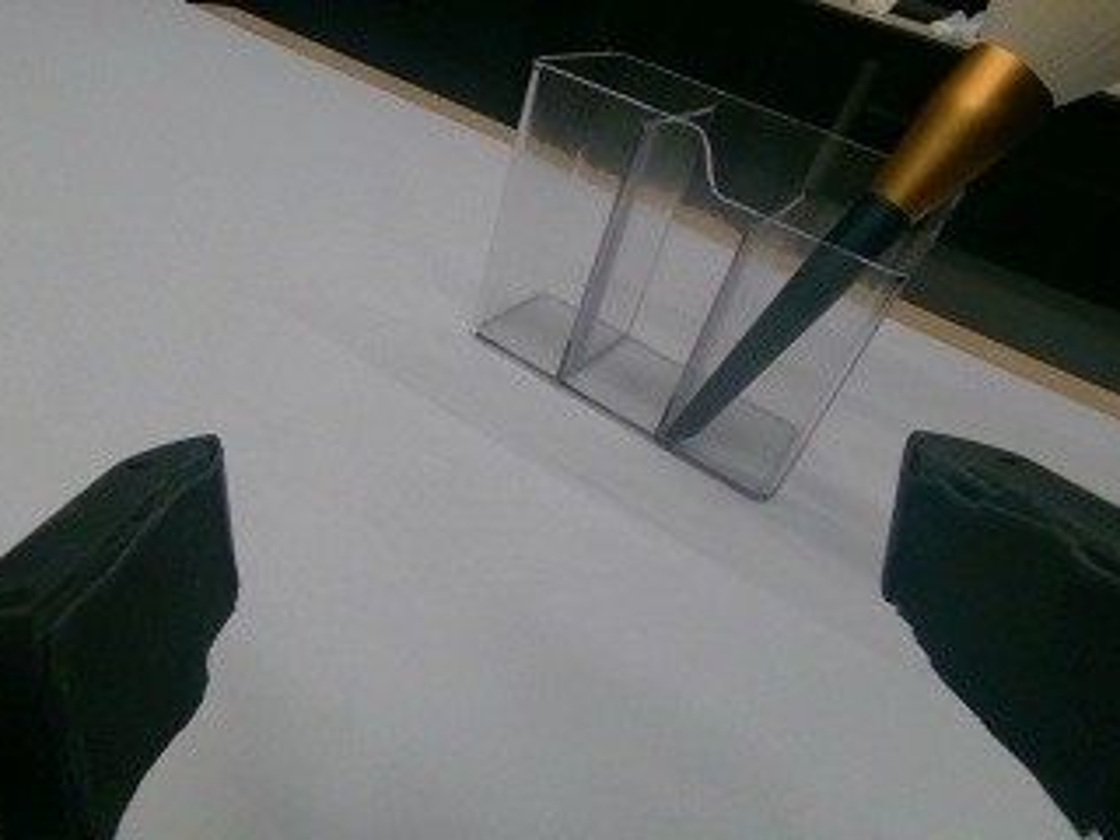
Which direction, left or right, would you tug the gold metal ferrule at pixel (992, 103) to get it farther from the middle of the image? Right.
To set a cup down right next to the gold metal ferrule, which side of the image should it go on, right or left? Right.
